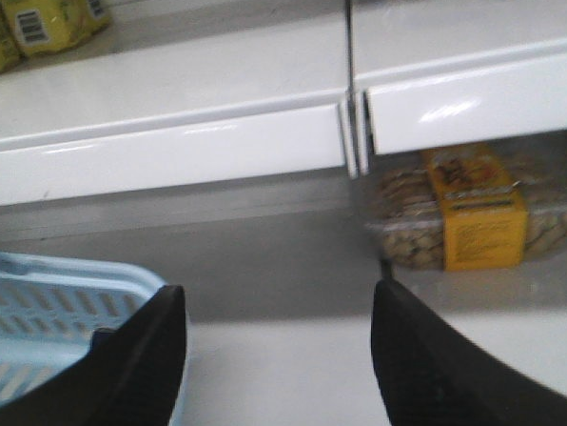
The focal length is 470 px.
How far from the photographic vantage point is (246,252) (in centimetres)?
62.4

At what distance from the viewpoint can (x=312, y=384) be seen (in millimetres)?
443

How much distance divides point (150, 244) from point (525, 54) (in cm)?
58.8

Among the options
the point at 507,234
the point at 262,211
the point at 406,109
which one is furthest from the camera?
the point at 262,211

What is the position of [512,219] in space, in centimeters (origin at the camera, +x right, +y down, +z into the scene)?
(21.3, 0.6, 44.6)

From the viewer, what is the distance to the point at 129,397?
3.17 inches

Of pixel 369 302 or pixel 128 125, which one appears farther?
pixel 369 302

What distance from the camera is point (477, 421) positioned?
66 mm

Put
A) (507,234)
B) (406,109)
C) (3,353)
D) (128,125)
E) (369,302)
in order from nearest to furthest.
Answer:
(406,109), (128,125), (3,353), (507,234), (369,302)

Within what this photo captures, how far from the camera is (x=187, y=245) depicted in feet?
2.177

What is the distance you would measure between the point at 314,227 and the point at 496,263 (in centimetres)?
22.9

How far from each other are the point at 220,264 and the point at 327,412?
0.254 m

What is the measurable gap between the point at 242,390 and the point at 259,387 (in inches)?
0.65

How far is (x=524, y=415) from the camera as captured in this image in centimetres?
6.6

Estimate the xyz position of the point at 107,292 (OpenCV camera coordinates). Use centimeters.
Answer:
(-12.1, 5.4, 32.7)

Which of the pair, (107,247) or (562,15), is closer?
(562,15)

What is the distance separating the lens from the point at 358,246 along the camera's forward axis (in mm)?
588

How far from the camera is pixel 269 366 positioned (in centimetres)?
47.0

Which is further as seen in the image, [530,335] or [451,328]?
[530,335]

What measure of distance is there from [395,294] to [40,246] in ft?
2.503

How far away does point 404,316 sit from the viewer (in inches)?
3.88

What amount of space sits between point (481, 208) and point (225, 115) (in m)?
0.317

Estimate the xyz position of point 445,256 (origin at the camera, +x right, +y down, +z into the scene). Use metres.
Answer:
(0.166, 0.045, 0.491)
